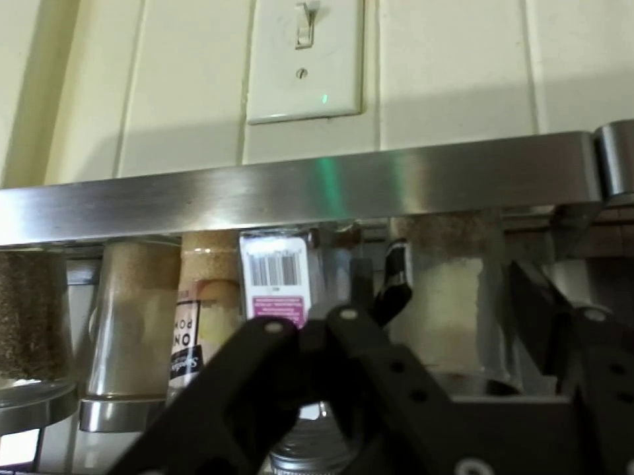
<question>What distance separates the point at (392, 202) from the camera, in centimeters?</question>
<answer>roughly 16.4 centimeters</answer>
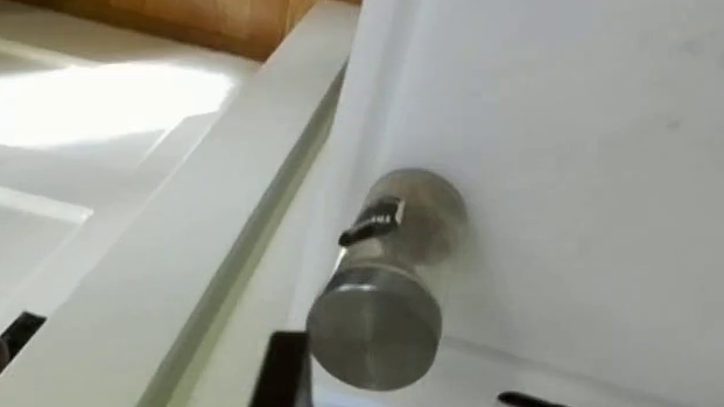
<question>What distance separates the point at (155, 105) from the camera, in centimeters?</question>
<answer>roughly 126.7 centimeters</answer>
